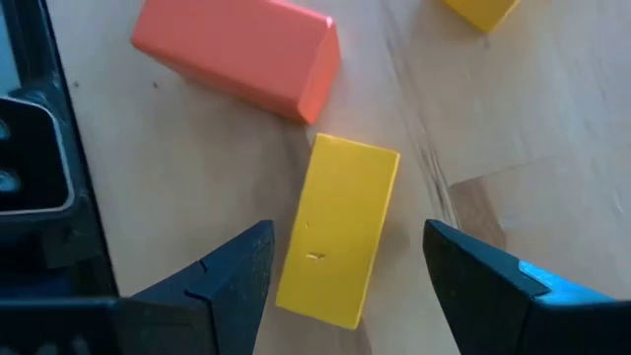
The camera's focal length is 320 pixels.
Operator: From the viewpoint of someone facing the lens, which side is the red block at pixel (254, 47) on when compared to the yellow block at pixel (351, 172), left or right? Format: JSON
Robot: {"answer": "right"}
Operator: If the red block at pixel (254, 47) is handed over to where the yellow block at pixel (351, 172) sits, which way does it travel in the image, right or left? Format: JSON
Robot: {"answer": "right"}
